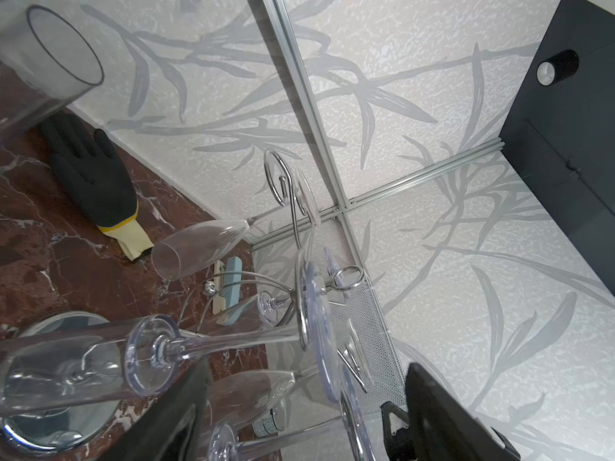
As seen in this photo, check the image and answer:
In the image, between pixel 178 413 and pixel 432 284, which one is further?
pixel 432 284

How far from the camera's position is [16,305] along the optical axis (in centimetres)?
28.9

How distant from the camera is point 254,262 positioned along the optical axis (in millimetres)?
1032

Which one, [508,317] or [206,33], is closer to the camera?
[206,33]

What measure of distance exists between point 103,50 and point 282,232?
703 millimetres

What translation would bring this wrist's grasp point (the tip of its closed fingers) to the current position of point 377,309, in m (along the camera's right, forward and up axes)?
(0.211, 0.683, -0.172)

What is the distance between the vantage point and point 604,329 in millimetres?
652

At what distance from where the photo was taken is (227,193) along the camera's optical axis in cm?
77.8

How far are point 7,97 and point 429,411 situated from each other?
0.946 ft

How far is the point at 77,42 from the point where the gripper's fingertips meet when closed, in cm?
25.0

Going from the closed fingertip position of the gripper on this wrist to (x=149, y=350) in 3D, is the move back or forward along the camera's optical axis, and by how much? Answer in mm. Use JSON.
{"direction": "forward", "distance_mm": 67}

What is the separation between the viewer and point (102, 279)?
393mm

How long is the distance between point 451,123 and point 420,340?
61.1 centimetres

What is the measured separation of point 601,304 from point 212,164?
1063mm

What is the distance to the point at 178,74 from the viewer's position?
0.480 metres

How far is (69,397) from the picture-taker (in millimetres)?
162

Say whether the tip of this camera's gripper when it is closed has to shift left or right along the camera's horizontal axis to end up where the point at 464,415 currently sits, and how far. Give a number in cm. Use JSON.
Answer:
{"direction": "right", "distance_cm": 4.3}

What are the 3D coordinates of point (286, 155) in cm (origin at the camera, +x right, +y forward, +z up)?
(-5.9, 72.2, 19.5)

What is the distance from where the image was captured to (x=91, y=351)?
6.39 inches

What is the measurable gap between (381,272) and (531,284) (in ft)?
1.338

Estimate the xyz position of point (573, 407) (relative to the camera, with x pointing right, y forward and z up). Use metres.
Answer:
(0.633, 0.619, -0.393)

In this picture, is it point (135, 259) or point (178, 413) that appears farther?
point (135, 259)

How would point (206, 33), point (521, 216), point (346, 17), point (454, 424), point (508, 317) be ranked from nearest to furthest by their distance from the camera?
point (454, 424) < point (206, 33) < point (346, 17) < point (508, 317) < point (521, 216)

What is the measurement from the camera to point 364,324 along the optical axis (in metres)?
0.771

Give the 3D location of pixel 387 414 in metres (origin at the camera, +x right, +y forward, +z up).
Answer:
(0.113, 0.367, -0.244)

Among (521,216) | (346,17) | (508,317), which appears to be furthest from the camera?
(521,216)

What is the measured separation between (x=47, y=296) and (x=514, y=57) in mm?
1002
